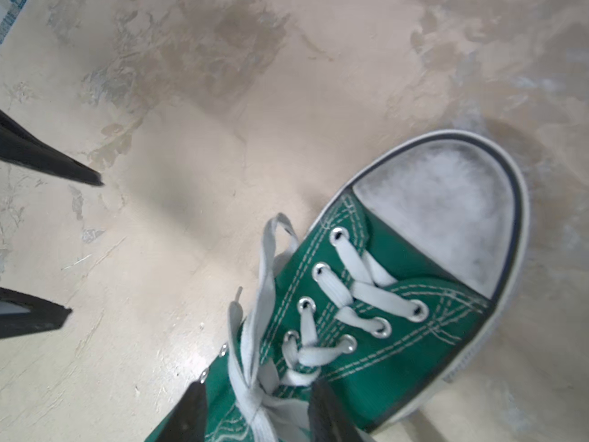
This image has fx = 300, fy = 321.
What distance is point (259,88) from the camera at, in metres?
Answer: It's 0.233 m away.
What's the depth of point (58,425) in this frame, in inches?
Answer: About 8.7 in from the camera.
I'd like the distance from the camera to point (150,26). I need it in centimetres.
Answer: About 29.1 cm.
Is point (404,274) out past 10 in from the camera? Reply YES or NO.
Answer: NO.
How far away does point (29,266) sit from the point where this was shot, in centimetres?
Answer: Somewhere near 27.4 cm.
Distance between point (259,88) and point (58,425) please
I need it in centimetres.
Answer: They're about 29.7 cm apart.
